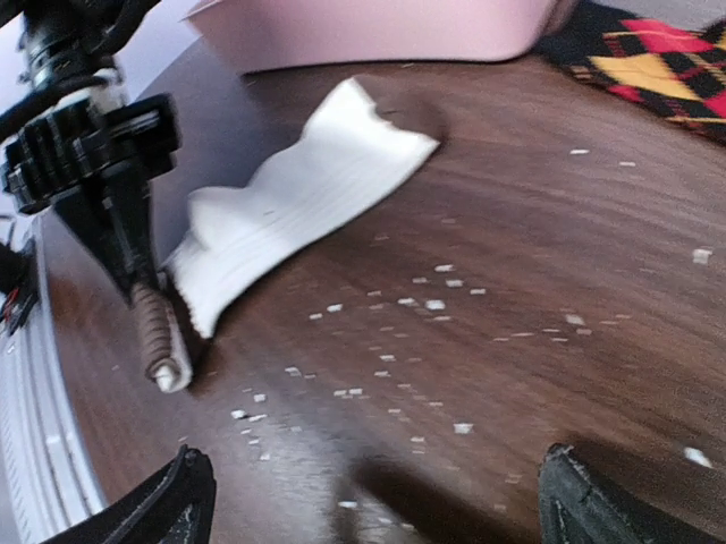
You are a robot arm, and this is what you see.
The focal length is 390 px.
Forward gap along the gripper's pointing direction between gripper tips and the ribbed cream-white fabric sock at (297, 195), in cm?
12.5 cm
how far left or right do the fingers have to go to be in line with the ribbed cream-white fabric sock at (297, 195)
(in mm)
Left by 38 mm
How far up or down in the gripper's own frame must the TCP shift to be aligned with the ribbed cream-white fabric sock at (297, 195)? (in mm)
Up by 45 mm
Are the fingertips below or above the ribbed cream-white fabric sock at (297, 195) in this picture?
Below
